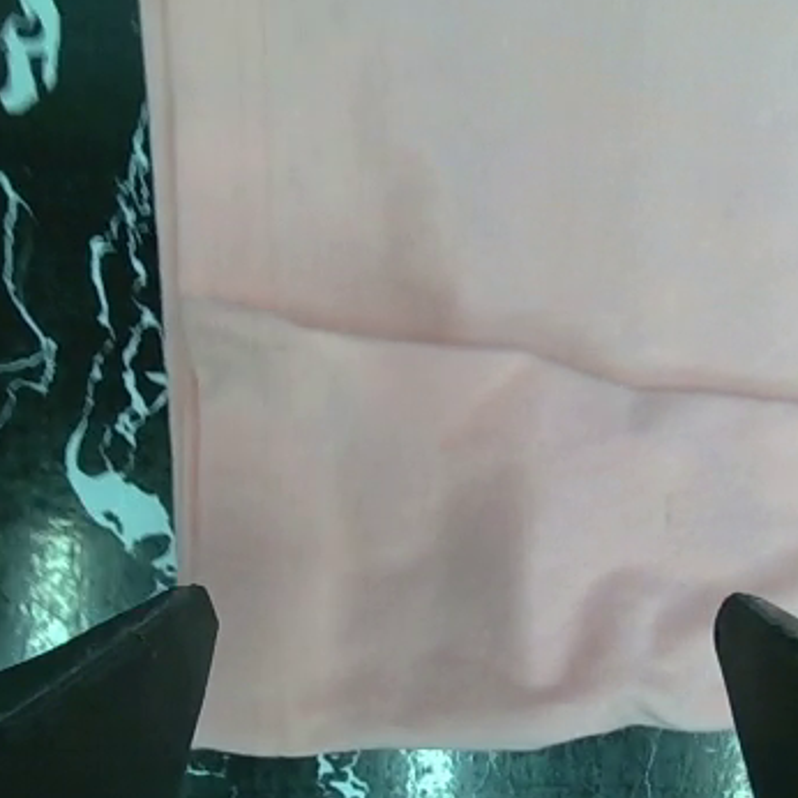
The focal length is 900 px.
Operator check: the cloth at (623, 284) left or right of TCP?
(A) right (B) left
A
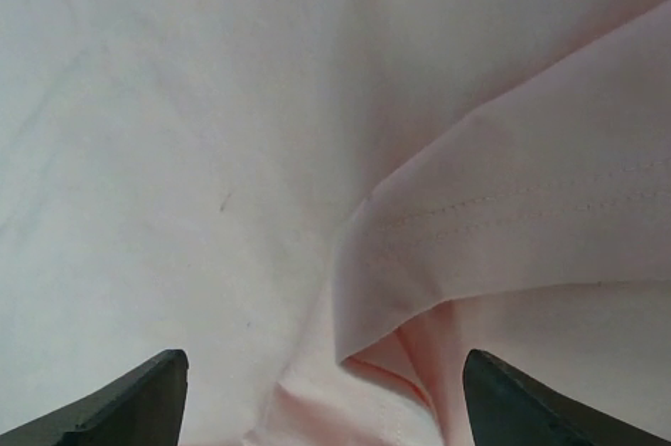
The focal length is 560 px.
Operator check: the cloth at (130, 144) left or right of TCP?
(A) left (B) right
A
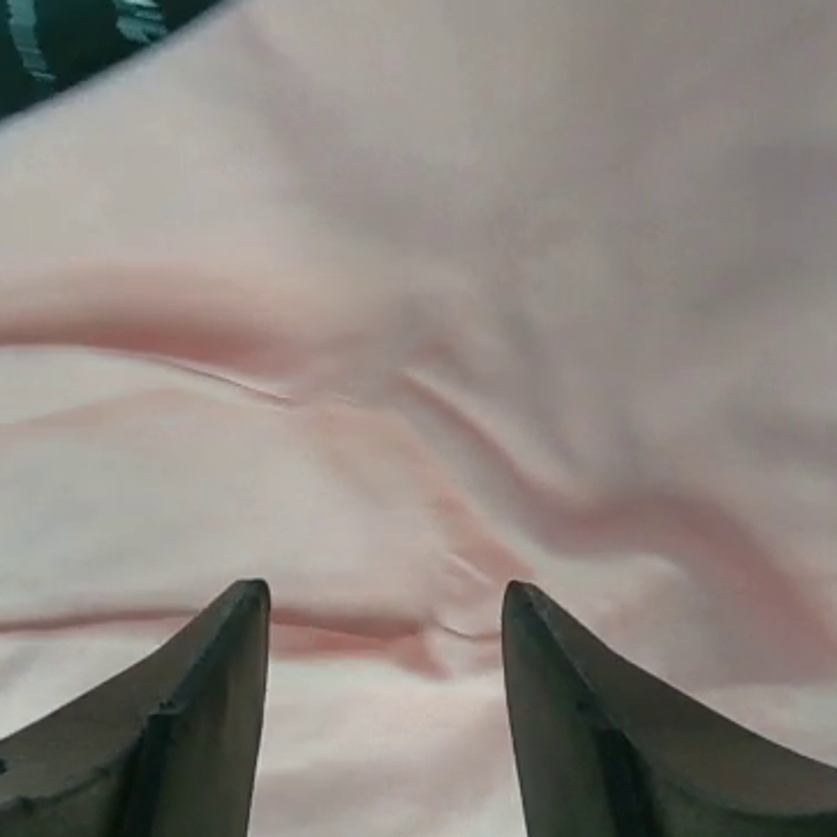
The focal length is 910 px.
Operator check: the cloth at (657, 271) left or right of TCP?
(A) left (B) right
B
